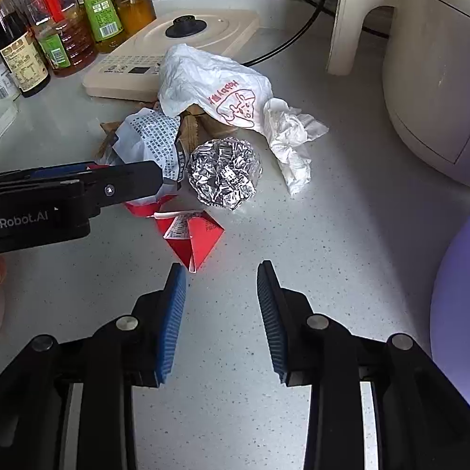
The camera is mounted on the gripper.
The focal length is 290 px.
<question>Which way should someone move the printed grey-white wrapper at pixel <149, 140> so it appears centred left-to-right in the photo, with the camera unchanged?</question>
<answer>right</answer>
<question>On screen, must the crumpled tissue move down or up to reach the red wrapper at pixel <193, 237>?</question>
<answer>down</answer>
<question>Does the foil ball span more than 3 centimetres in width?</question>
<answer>yep</answer>
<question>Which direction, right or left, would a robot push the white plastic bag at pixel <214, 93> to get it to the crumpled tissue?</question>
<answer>right</answer>
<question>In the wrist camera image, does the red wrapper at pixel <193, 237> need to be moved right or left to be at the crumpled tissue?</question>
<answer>right</answer>
